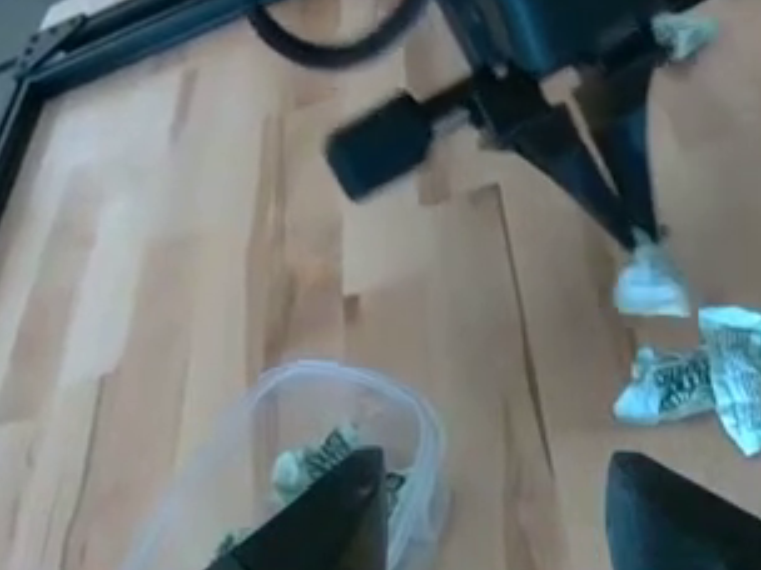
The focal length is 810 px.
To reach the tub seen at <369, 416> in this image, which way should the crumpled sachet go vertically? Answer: down
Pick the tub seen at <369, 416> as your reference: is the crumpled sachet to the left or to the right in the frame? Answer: right
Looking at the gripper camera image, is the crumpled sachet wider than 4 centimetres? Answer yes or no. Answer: no
